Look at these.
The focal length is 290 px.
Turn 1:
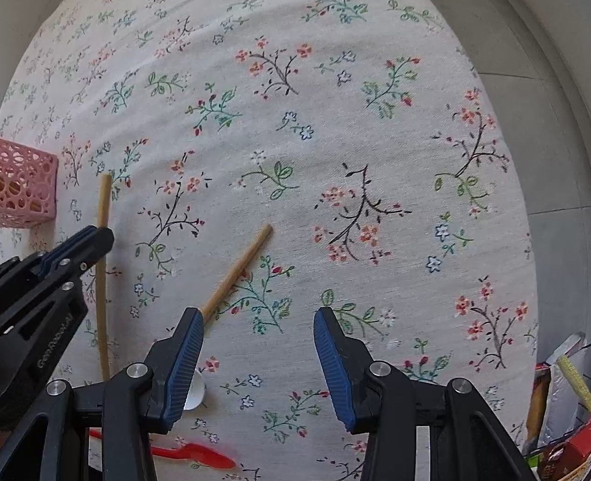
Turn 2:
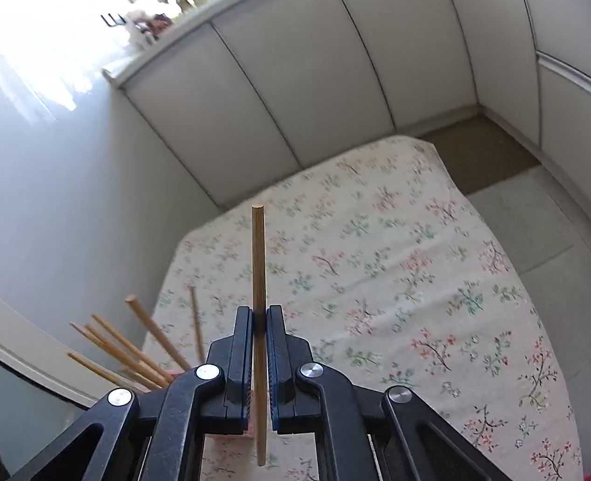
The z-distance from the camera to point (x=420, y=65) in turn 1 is 15.0cm.
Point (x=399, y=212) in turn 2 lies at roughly 44.4cm from the camera.
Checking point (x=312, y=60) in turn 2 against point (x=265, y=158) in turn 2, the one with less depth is point (x=312, y=60) in turn 2.
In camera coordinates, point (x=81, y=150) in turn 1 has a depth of 20.3cm.
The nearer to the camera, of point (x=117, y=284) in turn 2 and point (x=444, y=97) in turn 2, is point (x=117, y=284) in turn 2.
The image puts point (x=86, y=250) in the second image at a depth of 53.7cm.
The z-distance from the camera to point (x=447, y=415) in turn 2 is 23.1cm.
